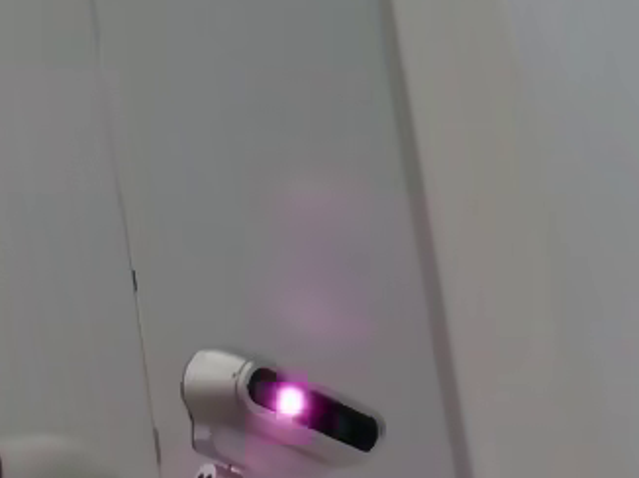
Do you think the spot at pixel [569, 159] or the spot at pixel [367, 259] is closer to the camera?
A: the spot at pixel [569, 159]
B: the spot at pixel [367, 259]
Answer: A
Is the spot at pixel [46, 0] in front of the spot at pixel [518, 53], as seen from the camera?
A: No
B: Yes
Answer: A
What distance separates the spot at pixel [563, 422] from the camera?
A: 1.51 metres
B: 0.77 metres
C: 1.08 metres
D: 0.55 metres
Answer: C
